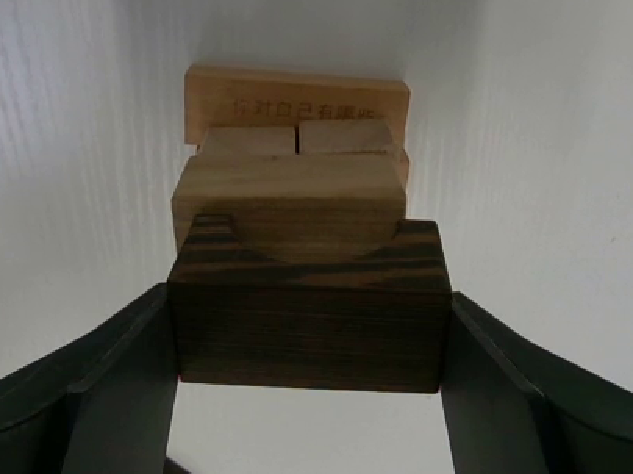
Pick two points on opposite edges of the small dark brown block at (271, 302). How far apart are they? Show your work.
Physical size: about 5.9 cm
Opposite edges: (169, 300), (448, 307)
Apparent size = sqrt((448 - 169)^2 + (307 - 300)^2) = 279 px
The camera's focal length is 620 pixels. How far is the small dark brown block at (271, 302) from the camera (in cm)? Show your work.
Distance from the camera = focal length * physical size / apparent size = 620 * 5.9 / 279 = 13.1 cm
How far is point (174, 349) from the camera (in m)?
0.135
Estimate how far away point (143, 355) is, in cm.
11.2
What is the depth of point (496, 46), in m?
0.211
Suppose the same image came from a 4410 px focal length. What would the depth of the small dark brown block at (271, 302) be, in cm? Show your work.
Distance from the camera = focal length * physical size / apparent size = 4410 * 5.9 / 279 = 93.3 cm
